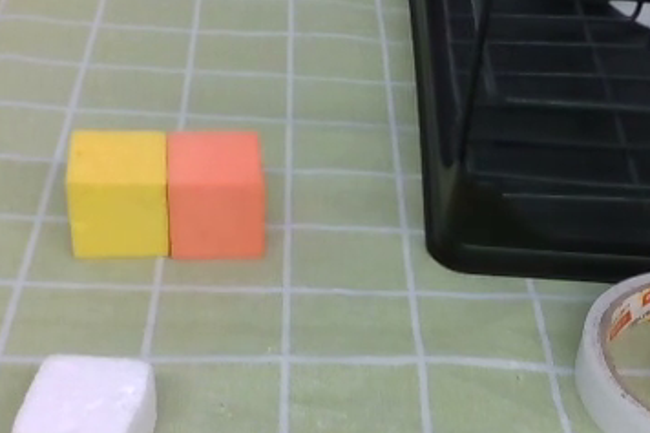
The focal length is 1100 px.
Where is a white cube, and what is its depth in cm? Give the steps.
Pixel: (86, 421)
Edge pixels: (16, 417), (152, 432)
Span in pixels = √((152 − 16)² + (432 − 417)²) = 137 px
Actual span ≈ 4.4 cm
Distance = focal length × actual span / span in pixels = 1100 × 4.4 / 137 = 35.3 cm
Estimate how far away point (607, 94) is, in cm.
57.1
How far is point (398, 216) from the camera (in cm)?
50.0
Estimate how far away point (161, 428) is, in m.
0.38
